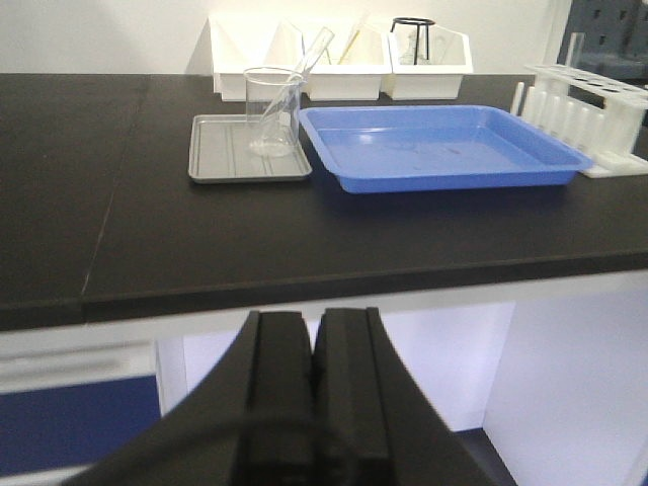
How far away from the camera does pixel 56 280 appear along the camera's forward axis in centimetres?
40.0

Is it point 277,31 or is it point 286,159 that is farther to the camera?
point 277,31

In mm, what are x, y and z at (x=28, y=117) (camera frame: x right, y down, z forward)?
(-419, -154, 744)

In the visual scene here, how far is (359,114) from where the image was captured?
757mm

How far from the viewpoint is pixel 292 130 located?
0.646m

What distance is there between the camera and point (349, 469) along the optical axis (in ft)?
0.238

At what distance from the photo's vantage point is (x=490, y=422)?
3.795ft

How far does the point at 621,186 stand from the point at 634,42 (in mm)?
779

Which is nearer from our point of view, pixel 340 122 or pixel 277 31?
pixel 340 122

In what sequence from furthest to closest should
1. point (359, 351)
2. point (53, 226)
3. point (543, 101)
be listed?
point (543, 101), point (53, 226), point (359, 351)

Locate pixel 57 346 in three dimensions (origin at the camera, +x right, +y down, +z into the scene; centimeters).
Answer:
(-20.4, 10.0, 40.3)

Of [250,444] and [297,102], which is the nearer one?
[250,444]

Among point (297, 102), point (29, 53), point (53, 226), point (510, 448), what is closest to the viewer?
point (53, 226)

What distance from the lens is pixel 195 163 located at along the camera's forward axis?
613 millimetres

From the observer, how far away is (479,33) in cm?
112.7

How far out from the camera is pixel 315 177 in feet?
1.974

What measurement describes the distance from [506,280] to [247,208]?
264 mm

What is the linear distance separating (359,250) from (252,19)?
0.718m

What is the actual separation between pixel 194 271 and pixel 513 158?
0.479m

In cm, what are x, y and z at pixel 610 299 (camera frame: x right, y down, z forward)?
(46.5, 12.1, 78.3)

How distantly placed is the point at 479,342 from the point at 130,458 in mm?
1082

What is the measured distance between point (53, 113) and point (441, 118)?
0.598 metres

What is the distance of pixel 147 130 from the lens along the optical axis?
28.49 inches
